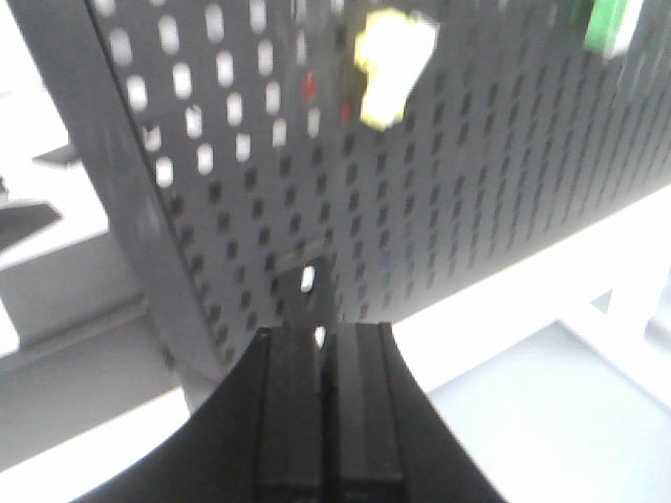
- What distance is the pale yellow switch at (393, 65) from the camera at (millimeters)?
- approximately 200mm
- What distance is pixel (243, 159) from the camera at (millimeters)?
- approximately 208mm
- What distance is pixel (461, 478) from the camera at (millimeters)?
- approximately 68mm
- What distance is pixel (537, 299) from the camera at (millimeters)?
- approximately 340mm
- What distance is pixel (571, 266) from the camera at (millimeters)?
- approximately 354mm
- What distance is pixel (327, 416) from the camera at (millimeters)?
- approximately 80mm
